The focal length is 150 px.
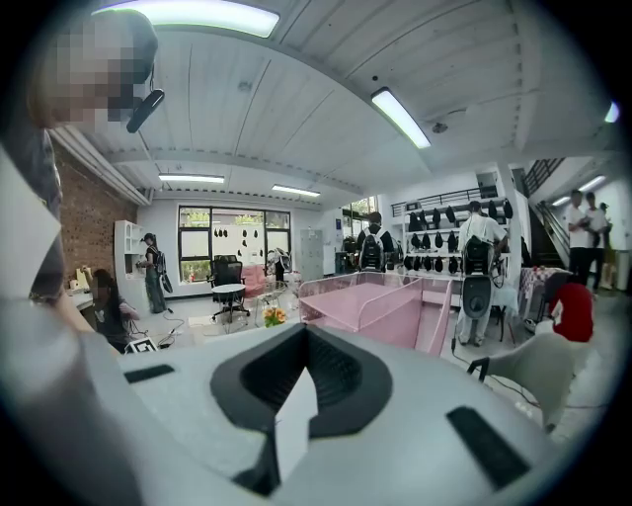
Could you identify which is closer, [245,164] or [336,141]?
[336,141]

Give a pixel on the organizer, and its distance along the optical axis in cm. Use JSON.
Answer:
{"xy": [384, 306], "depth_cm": 27.0}

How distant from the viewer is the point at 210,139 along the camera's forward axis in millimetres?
1662

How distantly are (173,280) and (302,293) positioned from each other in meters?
4.53

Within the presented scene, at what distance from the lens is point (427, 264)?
2250 millimetres

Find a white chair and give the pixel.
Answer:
(548, 372)

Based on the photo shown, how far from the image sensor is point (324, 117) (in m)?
1.51

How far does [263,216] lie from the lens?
4658 mm

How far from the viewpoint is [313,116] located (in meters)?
1.49

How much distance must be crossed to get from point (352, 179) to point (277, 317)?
3625 mm

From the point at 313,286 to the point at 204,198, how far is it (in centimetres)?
441.6

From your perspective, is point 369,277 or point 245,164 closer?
point 369,277

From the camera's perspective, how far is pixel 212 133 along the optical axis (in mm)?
1554

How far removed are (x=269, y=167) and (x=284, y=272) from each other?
274.9cm

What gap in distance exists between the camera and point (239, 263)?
277.2 cm

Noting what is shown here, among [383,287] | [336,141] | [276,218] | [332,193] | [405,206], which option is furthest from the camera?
[276,218]

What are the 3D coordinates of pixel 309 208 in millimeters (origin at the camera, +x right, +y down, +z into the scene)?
(-2, -1550, 5063)

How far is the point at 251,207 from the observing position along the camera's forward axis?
174.36 inches

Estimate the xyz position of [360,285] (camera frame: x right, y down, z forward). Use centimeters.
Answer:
(19.4, 12.3, 54.1)
